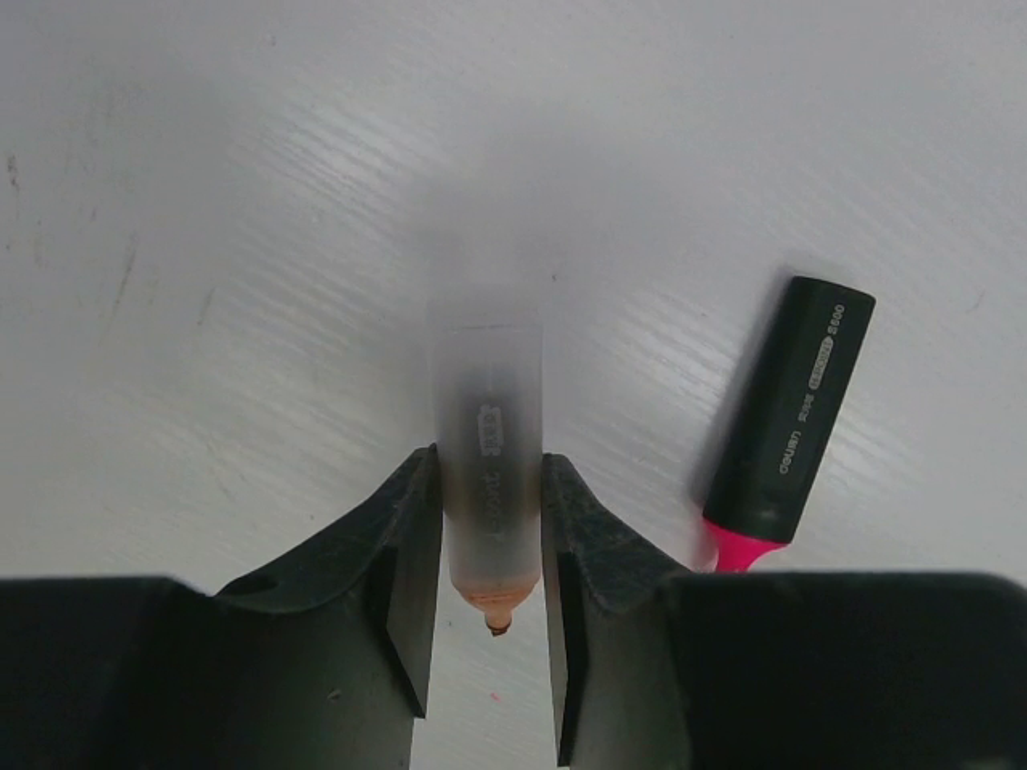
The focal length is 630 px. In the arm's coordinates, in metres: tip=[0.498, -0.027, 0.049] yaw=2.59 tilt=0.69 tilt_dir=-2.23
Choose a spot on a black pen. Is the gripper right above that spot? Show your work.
Black pen: at (787, 409)
Going straight down, the gripper lands at: (493, 462)
Error right in the picture ≈ 0.079 m
Error up in the picture ≈ 0.007 m
Picture right, in the arm's axes = (cos(yaw), sin(yaw)) = (cos(2.59), sin(2.59)) = (-0.852, 0.524)
Picture up, in the arm's axes = (-sin(yaw), cos(yaw)) = (-0.524, -0.852)
Move = error right · picture right + error up · picture up = 0.079 · (-0.852, 0.524) + 0.007 · (-0.524, -0.852) = (-0.071, 0.035) m
New position = tip + move = (0.498, -0.027) + (-0.071, 0.035) = (0.427, 0.008) m
Distance to move = √((-0.071)² + 0.035²) = 0.079 m
Lined up (within 0.02 m)? 0.079 ≥ 0.02, so no
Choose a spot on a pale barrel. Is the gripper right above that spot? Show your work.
Pale barrel: at (490, 403)
Going straight down, the gripper lands at: (493, 462)
Error right in the picture ≈ -0.001 m
Error up in the picture ≈ 0.019 m
Picture right, in the arm's axes = (cos(yaw), sin(yaw)) = (cos(2.59), sin(2.59)) = (-0.852, 0.524)
Picture up, in the arm's axes = (-sin(yaw), cos(yaw)) = (-0.524, -0.852)
Move = error right · picture right + error up · picture up = -0.001 · (-0.852, 0.524) + 0.019 · (-0.524, -0.852) = (-0.009, -0.017) m
New position = tip + move = (0.498, -0.027) + (-0.009, -0.017) = (0.489, -0.044) m
Distance to move = √((-0.009)² + (-0.017)²) = 0.019 m
Lined up (within 0.02 m)? 0.019 < 0.02, so yes
